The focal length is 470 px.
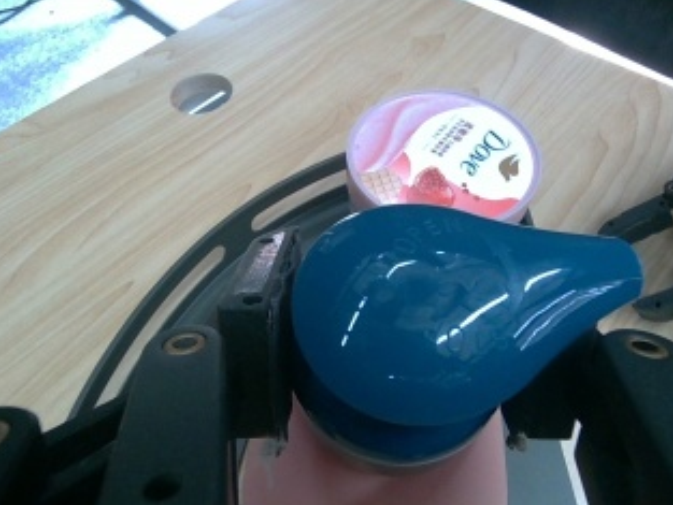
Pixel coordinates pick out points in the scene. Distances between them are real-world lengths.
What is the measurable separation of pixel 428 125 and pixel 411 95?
0.025 metres

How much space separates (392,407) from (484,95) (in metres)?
0.345

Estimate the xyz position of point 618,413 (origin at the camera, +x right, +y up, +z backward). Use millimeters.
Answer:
(39, -22, -63)

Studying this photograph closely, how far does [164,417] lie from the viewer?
0.058 m

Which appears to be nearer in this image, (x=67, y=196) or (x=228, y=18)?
(x=67, y=196)

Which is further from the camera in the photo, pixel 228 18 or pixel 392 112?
pixel 228 18

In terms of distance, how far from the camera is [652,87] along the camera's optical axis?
1.191ft

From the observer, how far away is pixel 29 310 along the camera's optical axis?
0.273 m

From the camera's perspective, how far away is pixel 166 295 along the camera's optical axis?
0.795 ft

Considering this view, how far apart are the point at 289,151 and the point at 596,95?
9.59 inches

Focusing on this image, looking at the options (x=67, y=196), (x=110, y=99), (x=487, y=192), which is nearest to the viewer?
(x=487, y=192)

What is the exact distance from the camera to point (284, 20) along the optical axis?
42.9 centimetres

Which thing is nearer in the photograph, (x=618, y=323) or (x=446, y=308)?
(x=446, y=308)

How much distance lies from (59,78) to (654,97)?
1.579 m

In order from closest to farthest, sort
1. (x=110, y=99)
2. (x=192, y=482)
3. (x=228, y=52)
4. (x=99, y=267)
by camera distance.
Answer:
(x=192, y=482) < (x=99, y=267) < (x=110, y=99) < (x=228, y=52)

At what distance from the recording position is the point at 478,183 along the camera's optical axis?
0.220 m

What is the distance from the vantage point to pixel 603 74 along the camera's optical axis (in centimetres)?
37.3

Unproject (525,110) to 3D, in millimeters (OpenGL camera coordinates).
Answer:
(144, 108, -351)

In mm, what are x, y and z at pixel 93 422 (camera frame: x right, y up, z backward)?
(-35, -25, -68)

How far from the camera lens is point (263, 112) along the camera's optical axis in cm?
36.0

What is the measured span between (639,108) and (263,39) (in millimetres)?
313

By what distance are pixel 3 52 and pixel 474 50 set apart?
1.698 m

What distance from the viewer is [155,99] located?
14.74 inches
